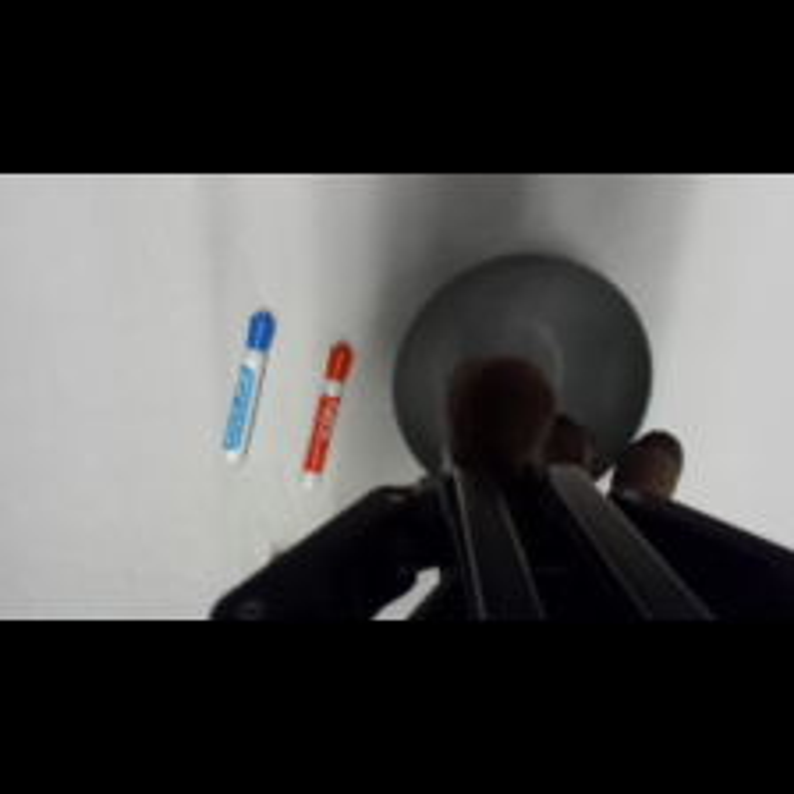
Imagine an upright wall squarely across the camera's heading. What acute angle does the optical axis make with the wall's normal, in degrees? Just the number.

79

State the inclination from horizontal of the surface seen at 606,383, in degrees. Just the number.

57

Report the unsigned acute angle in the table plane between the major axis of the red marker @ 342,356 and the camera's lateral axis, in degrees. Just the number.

74

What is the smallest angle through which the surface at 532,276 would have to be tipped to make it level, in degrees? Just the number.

62

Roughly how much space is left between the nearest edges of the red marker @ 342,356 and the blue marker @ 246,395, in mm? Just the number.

47

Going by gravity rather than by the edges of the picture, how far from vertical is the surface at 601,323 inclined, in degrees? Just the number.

28

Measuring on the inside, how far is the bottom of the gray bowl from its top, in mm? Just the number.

55

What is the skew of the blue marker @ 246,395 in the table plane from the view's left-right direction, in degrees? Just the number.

75

